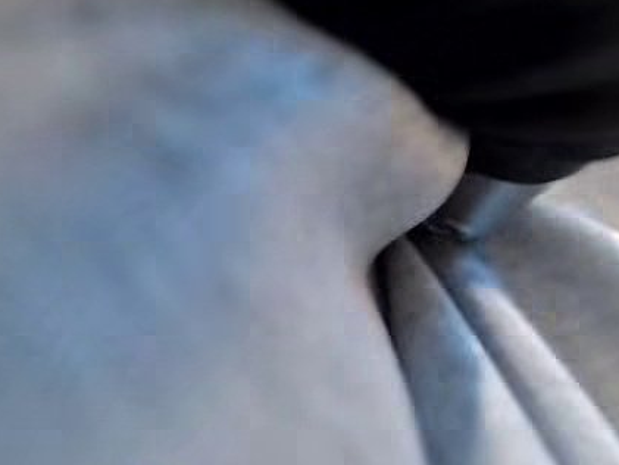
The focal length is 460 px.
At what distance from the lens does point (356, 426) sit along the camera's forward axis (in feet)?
0.185

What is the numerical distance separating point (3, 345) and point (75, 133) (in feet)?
0.079

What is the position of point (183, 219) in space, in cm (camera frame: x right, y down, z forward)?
(-1.5, -0.1, 5.2)

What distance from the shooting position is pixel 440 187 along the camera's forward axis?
74 mm

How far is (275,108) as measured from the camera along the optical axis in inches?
2.27

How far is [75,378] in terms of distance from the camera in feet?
0.144

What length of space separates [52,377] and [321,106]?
1.71 inches

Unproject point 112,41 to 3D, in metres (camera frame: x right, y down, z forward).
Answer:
(-0.023, -0.022, 0.053)

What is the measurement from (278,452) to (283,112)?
40mm

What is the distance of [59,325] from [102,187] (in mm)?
16

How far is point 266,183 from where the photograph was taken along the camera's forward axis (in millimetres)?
57

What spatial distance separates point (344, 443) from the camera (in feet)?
0.181

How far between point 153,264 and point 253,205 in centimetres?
1.4

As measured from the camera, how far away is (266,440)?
5.1cm

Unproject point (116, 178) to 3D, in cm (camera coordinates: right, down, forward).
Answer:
(-2.2, -0.6, 5.1)

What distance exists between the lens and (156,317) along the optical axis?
49 mm

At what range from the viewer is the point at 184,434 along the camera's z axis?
47mm
